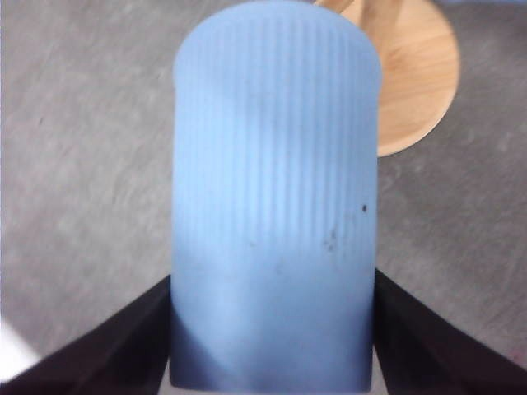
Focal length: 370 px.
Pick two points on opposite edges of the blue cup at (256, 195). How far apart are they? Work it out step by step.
Physical span: about 5.4 cm
Edge pixels: (172, 193), (376, 198)
Apparent span = sqrt((376 - 172)^2 + (198 - 193)^2) = 204 px
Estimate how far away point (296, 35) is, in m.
0.089
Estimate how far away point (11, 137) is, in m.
0.357
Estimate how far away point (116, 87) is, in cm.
35.0
